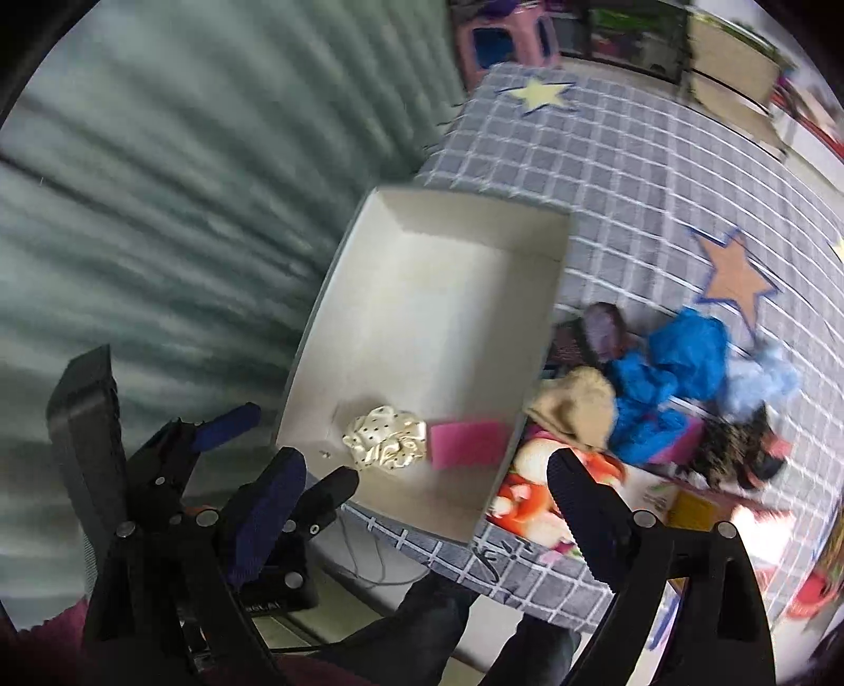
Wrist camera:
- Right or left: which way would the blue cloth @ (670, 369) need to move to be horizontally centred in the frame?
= left
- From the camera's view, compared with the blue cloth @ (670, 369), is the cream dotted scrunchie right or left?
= left
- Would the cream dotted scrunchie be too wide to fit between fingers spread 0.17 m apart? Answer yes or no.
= No
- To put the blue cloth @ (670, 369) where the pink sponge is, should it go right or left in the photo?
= left
